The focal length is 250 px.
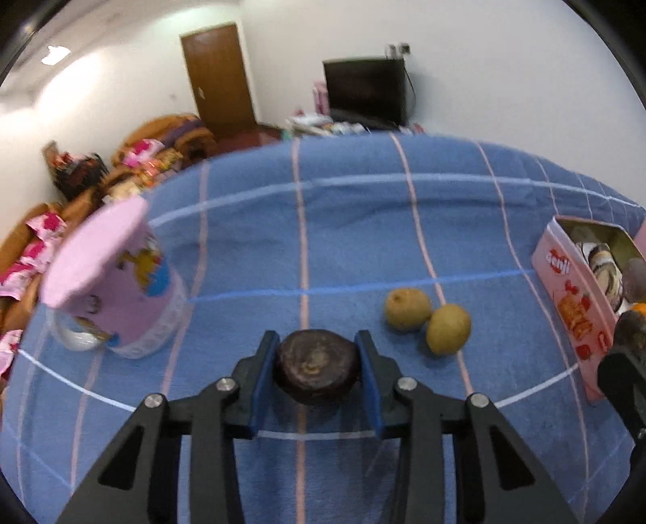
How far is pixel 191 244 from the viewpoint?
0.199 metres

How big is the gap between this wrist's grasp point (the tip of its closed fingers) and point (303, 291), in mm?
39

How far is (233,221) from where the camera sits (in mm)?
194

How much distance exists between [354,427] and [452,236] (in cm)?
15.2

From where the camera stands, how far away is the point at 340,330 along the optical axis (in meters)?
0.139

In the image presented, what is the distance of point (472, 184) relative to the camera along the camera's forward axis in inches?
6.64

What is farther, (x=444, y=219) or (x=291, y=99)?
(x=291, y=99)

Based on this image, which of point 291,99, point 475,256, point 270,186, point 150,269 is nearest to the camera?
point 150,269

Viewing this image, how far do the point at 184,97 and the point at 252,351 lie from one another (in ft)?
13.766

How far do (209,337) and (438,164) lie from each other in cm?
21.9

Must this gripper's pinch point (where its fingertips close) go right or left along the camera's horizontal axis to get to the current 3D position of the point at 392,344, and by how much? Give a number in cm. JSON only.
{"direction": "right", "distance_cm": 4.3}

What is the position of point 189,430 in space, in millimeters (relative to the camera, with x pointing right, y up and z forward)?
(-42, -53, 64)

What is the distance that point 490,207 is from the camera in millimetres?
167

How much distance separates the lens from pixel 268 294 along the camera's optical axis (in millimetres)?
163

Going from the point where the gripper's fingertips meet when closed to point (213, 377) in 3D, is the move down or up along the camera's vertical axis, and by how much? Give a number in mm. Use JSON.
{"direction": "down", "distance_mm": 24}

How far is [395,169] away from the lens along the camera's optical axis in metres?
0.177

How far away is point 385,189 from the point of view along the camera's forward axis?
0.584 ft

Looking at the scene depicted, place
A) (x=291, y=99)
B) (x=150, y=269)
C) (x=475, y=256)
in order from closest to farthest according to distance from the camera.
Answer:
1. (x=150, y=269)
2. (x=475, y=256)
3. (x=291, y=99)

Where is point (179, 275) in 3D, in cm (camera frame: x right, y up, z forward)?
(-11.6, 0.0, 18.9)

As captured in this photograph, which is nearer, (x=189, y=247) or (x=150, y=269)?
(x=150, y=269)

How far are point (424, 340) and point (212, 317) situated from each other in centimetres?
13.5

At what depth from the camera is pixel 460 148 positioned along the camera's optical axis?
17.6cm

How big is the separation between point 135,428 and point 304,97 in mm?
2885

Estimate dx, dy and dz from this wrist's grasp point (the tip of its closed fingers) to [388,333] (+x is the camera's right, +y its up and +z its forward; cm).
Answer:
(4.2, 0.2, 0.4)

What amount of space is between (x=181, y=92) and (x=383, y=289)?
165.72 inches

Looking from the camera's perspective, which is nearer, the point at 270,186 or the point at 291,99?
the point at 270,186

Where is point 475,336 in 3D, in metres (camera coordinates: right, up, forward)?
(0.097, -0.037, 0.124)
